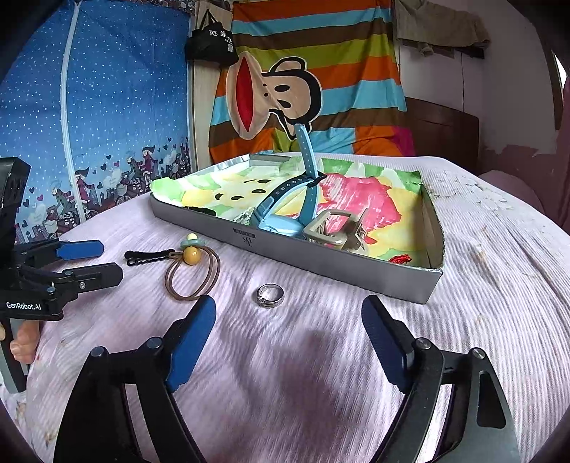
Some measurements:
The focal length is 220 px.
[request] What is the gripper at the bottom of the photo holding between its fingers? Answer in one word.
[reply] Nothing
[request] depth from camera for the tray at (320, 264)
Answer in inches. No need to be exact. Spell it out.
[reply] seven inches
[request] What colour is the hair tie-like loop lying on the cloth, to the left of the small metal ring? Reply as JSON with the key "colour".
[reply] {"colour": "brown"}
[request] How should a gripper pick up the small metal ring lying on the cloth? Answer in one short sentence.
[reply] Close the fingertips gently on its outer edges, keeping them low without snagging the cloth.
[request] What distance separates the spot at (270, 334) from the camera (inches)? No need to be exact. Spell it out.
[reply] five inches
[request] How far is the spot at (322, 258) located from the spot at (358, 272) (inches)? No need to be exact. Spell it out.
[reply] one inch
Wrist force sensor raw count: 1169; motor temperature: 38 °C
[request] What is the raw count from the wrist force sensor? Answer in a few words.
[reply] 1169 counts
[request] What's farther from the viewpoint: the spot at (249, 322) or the spot at (455, 260)?
[reply] the spot at (455, 260)
